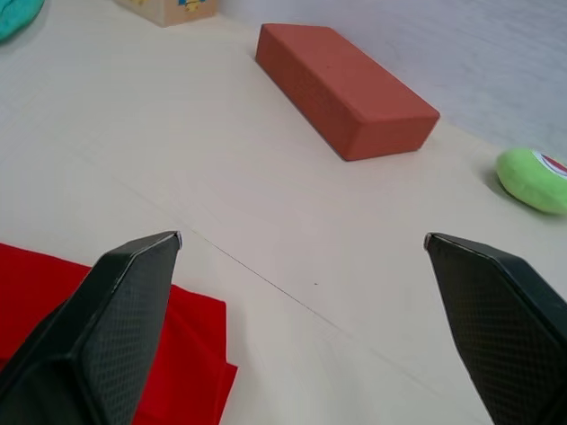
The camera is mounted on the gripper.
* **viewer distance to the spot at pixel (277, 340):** 21 cm
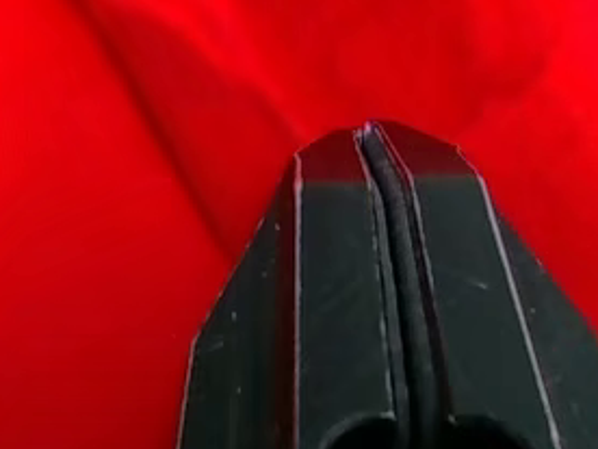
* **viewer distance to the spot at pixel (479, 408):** 6 cm
